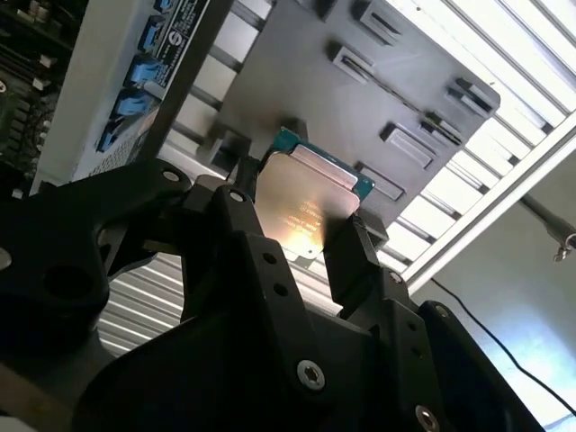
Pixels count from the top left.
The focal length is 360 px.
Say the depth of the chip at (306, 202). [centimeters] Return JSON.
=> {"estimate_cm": 14.0}
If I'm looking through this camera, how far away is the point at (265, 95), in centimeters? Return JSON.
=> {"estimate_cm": 32.4}
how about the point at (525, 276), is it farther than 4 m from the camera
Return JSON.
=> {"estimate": false}
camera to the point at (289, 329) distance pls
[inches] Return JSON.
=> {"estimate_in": 2.7}
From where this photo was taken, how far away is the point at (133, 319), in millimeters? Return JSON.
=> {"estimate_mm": 478}
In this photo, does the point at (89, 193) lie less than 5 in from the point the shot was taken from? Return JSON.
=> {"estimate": true}
